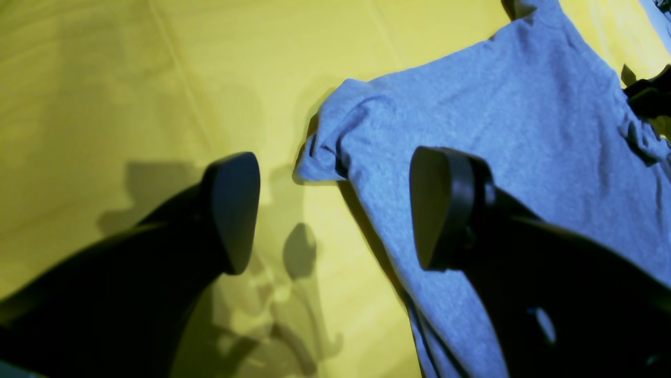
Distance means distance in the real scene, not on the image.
[request] Report the point-to-point distance between pixel (206,44) and pixel (176,99).
[reply] 2.4 inches
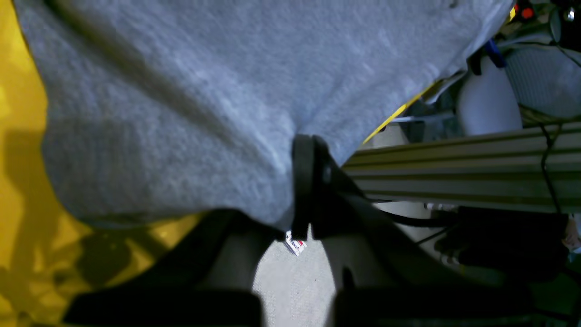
[request] Report the point-to-point distance between pixel (435,184) and pixel (454,146).
[reply] 2.0 inches
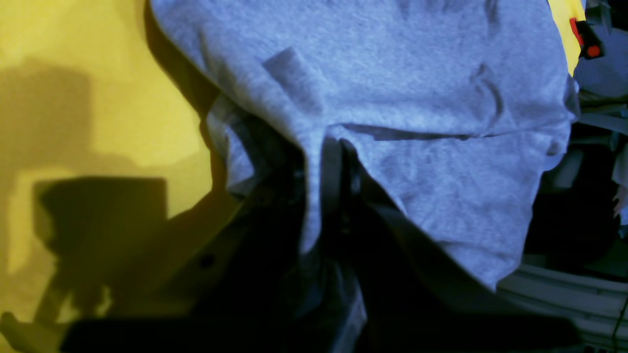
[request] Report the point-to-point distance between pixel (17,273) and pixel (158,31).
[reply] 4.5 inches
